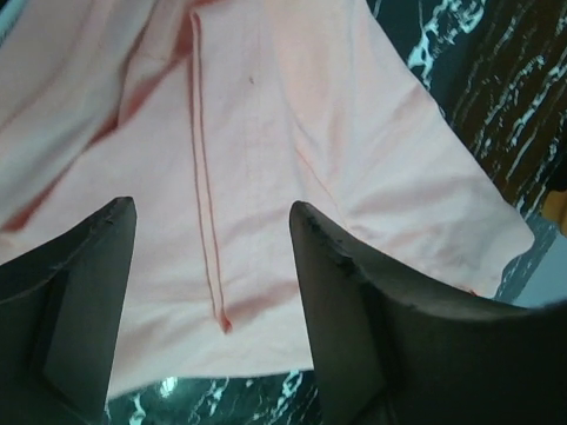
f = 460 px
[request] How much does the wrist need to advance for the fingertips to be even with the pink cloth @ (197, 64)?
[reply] 5.6 centimeters
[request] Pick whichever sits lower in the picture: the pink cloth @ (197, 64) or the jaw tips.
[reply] the jaw tips
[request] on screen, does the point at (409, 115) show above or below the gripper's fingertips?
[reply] above
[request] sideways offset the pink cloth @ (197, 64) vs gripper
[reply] 0.7 centimeters to the left
